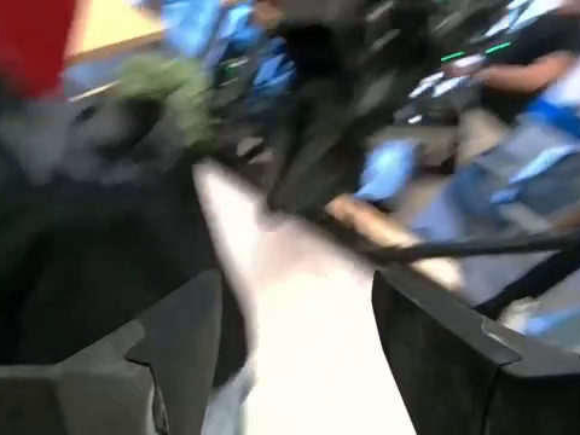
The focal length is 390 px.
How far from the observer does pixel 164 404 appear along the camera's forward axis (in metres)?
0.061

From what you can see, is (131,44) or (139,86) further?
(131,44)

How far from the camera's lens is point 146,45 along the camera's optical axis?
2.723ft

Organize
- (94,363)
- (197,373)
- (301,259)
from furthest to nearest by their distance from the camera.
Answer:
(301,259) → (197,373) → (94,363)

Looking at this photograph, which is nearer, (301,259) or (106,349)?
(106,349)

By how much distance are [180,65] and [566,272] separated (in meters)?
0.647

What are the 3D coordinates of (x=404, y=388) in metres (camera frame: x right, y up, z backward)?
(0.025, -0.038, -0.089)

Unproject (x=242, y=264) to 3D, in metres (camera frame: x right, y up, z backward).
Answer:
(-0.065, -0.062, -0.518)

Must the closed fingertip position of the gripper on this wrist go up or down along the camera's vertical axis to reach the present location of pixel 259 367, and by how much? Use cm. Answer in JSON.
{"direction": "down", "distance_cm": 14.2}

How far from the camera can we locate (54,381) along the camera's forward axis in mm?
33

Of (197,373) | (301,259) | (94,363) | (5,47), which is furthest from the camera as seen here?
(301,259)

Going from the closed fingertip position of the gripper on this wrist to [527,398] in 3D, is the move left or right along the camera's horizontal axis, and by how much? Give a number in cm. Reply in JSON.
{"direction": "right", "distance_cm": 3.0}

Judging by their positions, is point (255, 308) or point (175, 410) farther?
point (255, 308)

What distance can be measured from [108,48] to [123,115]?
0.614 m

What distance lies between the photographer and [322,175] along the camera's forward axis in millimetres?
240

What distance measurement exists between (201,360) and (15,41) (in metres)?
0.445

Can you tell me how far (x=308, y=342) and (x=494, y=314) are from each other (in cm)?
39.2

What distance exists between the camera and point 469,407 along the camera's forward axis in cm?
6.7

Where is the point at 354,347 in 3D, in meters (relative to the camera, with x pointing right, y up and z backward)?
(0.084, -0.172, -0.522)

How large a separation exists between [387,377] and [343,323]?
0.284ft

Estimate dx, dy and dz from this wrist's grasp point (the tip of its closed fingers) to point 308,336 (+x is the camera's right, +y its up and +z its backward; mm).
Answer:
(21, -129, -382)

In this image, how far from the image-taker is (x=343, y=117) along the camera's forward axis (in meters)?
0.246

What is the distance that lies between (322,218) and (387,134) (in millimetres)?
460

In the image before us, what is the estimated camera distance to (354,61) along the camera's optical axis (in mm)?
252

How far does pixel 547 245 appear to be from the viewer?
62.6 centimetres

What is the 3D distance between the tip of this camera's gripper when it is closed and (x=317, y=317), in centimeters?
43.1

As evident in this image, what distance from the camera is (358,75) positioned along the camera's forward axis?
0.837 ft
